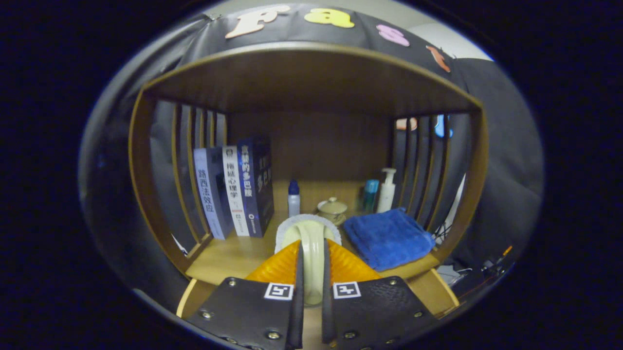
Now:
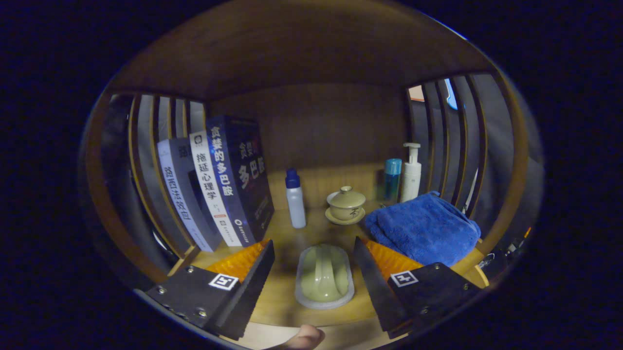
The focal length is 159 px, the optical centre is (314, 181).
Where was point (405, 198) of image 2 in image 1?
[379, 210]
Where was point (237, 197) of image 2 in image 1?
[254, 198]
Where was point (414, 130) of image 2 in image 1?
[395, 156]
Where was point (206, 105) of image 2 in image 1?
[227, 117]
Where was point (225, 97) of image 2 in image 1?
[244, 113]
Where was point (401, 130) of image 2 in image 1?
[384, 155]
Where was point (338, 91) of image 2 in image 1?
[337, 120]
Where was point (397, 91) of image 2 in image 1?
[387, 122]
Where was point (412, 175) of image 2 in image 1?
[386, 193]
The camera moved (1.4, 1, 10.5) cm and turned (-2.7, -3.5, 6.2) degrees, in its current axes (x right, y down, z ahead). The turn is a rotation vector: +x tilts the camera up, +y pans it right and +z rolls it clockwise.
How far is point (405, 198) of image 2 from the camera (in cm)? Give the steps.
In image 1: (379, 210)
Lens distortion: too large to triangulate
Depth ≈ 34.9 cm
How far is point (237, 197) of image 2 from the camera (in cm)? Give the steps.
In image 1: (254, 198)
Lens distortion: too large to triangulate
Depth ≈ 21.7 cm
